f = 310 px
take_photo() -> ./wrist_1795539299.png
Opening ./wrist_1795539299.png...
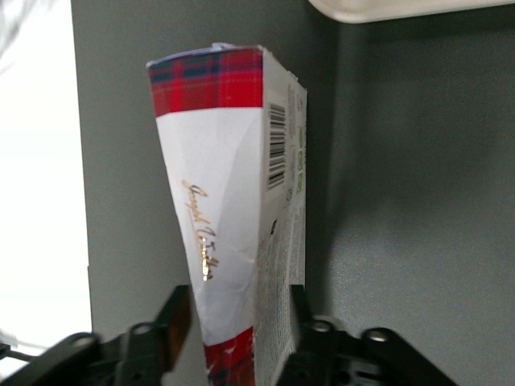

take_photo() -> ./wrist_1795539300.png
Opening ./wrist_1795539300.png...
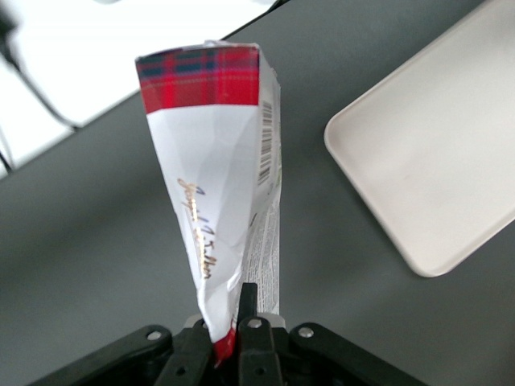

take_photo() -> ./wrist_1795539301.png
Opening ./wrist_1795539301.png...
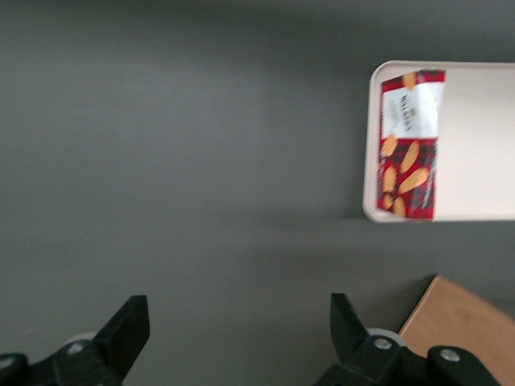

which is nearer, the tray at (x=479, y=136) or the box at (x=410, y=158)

The closer one is the box.

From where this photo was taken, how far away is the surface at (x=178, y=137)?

The surface at (x=178, y=137) sits about 0.505 meters away.

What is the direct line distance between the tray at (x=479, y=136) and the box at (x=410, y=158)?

My estimate is 0.188 meters.

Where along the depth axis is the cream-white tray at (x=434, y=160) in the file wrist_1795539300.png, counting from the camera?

About 0.437 meters.

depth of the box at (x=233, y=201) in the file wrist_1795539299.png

The box at (x=233, y=201) in the file wrist_1795539299.png sits about 0.095 meters away.

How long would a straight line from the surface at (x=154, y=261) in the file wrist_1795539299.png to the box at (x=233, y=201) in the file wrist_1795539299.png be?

Estimated: 0.171 meters.

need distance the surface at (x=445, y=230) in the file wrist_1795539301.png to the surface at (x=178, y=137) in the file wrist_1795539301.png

roughly 0.498 meters

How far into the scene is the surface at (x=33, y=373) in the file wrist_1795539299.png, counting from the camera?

0.091 meters.

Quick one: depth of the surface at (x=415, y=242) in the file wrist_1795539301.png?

Depth: 0.563 meters.

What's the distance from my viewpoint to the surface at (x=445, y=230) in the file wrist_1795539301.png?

It's 0.563 meters away.

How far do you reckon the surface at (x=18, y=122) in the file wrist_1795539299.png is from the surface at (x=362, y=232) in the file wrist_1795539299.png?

roughly 0.288 meters

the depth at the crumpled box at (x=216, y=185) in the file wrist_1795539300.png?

It's about 0.094 meters away.

